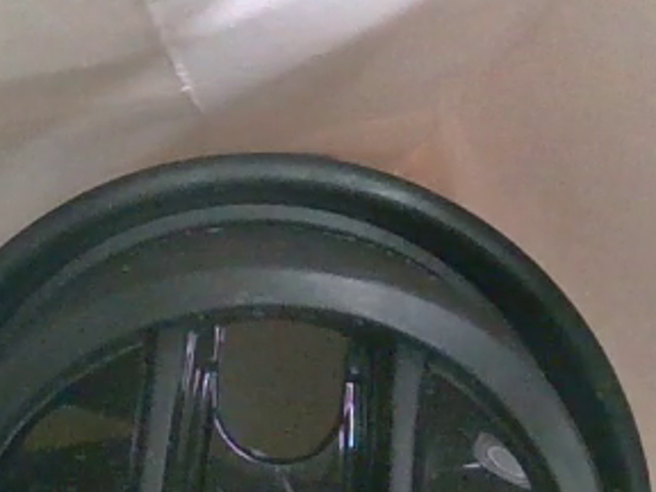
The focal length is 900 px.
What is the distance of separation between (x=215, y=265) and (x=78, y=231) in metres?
0.020

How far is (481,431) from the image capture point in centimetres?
9.1

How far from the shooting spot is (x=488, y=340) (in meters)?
0.087

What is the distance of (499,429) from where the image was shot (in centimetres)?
9.0

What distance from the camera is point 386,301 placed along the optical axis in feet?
0.280

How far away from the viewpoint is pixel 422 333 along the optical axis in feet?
0.281

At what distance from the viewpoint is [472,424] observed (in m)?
0.091

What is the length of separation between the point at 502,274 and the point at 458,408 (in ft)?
0.061

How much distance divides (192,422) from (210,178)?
2.6 centimetres

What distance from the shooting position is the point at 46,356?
0.082 m

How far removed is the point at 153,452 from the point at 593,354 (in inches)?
2.00

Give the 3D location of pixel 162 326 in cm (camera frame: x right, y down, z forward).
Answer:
(-1.6, 0.8, 8.4)

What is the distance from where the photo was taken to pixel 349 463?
9.1 cm

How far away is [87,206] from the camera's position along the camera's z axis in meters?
0.096

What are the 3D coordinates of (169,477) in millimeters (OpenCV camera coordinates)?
(-16, 23, 86)

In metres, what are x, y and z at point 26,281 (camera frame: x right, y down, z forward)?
(-0.033, 0.004, 0.096)
